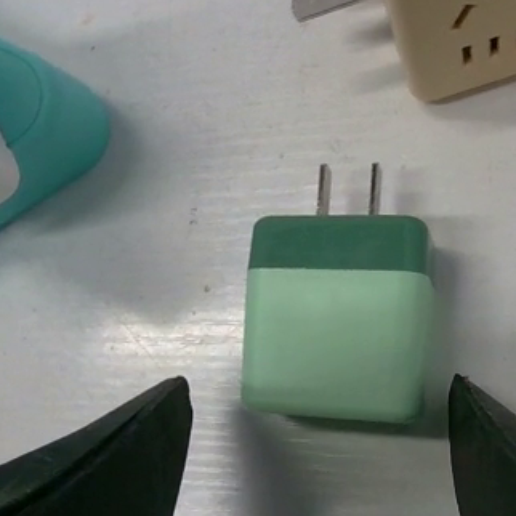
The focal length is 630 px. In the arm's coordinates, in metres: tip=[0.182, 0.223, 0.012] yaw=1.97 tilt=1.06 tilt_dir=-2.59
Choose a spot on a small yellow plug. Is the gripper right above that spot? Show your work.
Small yellow plug: at (484, 12)
Going straight down, the gripper lands at: (317, 398)
Gap right in the image ≈ 0.042 m
Gap up in the image ≈ 0.079 m
Image right, in the arm's axes = (cos(yaw), sin(yaw)) = (cos(1.97), sin(1.97)) = (-0.389, 0.921)
Image up, in the arm's axes = (-sin(yaw), cos(yaw)) = (-0.921, -0.389)
Move = gap right × image right + gap up × image up = 0.042 × (-0.389, 0.921) + 0.079 × (-0.921, -0.389) = (-0.089, 0.008) m
Target = tip + move = (0.182, 0.223) + (-0.089, 0.008) = (0.093, 0.231) m
Distance to move = √((-0.089)² + 0.008²) = 0.089 m
Lined up (within 0.02 m)? 0.089 ≥ 0.02, so no
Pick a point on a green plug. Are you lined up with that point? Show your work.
Green plug: at (338, 303)
Going straight down, the gripper lands at: (317, 398)
Gap right in the image ≈ 0.009 m
Gap up in the image ≈ 0.019 m
Image right, in the arm's axes = (cos(yaw), sin(yaw)) = (cos(1.97), sin(1.97)) = (-0.389, 0.921)
Image up, in the arm's axes = (-sin(yaw), cos(yaw)) = (-0.921, -0.389)
Move = gap right × image right + gap up × image up = 0.009 × (-0.389, 0.921) + 0.019 × (-0.921, -0.389) = (-0.021, 0.001) m
Target = tip + move = (0.182, 0.223) + (-0.021, 0.001) = (0.161, 0.224) m
Distance to move = √((-0.021)² + 0.001²) = 0.021 m
Lined up (within 0.02 m)? 0.021 ≥ 0.02, so no
